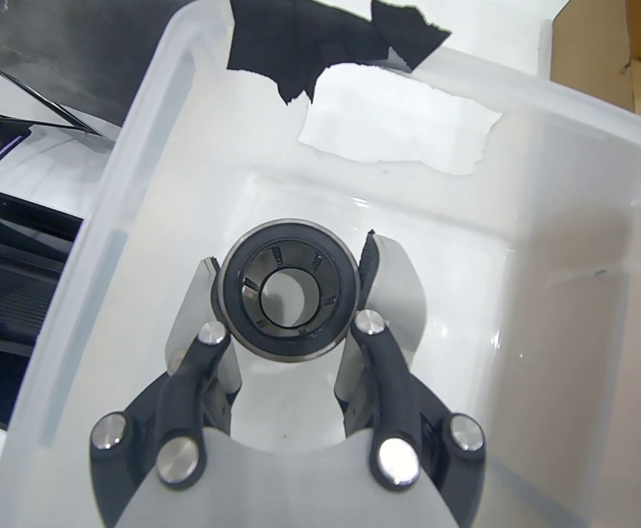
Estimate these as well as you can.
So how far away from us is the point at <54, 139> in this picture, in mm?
Roughly 409 millimeters from the viewpoint.
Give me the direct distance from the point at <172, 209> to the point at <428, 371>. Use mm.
approx 179 millimeters
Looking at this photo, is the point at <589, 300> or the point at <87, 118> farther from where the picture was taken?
The point at <87, 118> is further away.
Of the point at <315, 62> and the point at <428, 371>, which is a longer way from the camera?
The point at <428, 371>.
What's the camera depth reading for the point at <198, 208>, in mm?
I'd estimate 173 millimeters.
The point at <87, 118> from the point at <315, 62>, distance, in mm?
Somewhere around 498 millimeters.
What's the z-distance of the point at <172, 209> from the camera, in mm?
I'd estimate 170 millimeters.
